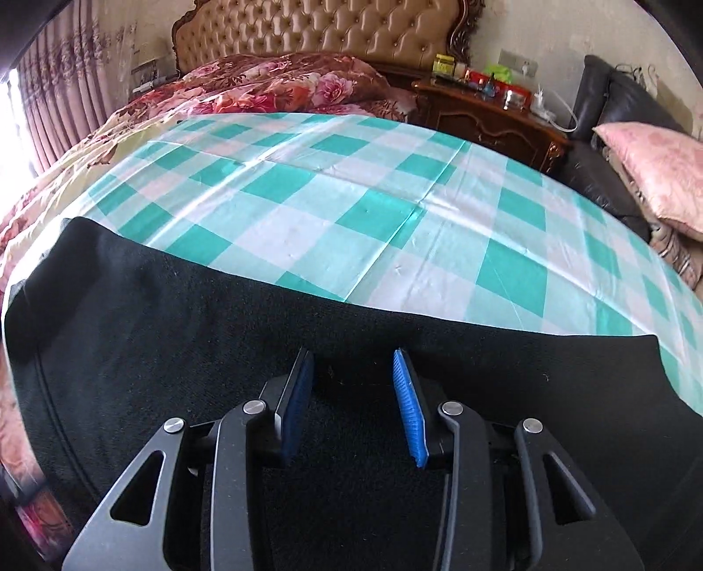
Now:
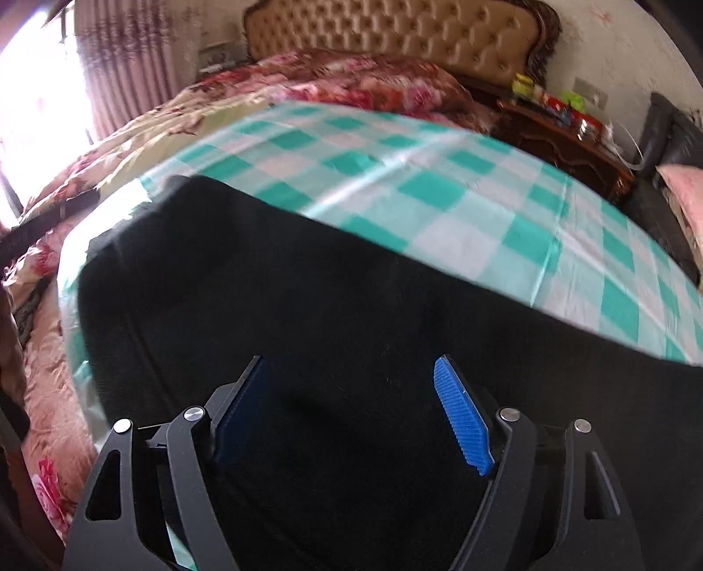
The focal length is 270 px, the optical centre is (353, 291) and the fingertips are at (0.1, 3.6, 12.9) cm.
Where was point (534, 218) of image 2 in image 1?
[395, 188]
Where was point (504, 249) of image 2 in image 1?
[337, 229]
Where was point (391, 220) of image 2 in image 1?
[224, 223]
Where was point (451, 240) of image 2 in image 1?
[276, 232]
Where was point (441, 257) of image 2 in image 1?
[259, 251]
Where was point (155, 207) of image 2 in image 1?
[48, 252]
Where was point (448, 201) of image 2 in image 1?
[289, 191]
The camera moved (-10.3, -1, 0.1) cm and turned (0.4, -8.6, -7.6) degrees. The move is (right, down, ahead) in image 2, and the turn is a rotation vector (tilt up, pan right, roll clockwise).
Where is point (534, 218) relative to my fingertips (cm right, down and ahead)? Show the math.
Match in image 1: (395, 188)
Lens distortion: too large to triangulate
Estimated depth: about 23.0 cm
Right of the camera: about 19.1 cm
Down from the camera: about -7.7 cm
Offset = (right, down, depth) - fingertips = (19.1, -7.7, 23.0) - (0.1, 3.6, 12.9) = (19.0, -11.3, 10.1) cm
Would the fingertips close on that exact spot? no
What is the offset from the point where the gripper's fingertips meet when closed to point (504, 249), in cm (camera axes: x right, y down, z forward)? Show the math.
Match in image 1: (337, 229)
Lens distortion: too large to triangulate
Estimated depth: about 20.0 cm
Right of the camera: about 12.8 cm
Down from the camera: about -3.5 cm
Offset = (right, down, depth) - fingertips = (12.8, -3.5, 20.0) - (0.1, 3.6, 12.9) = (12.7, -7.1, 7.1) cm
Would the fingertips close on that exact spot? no
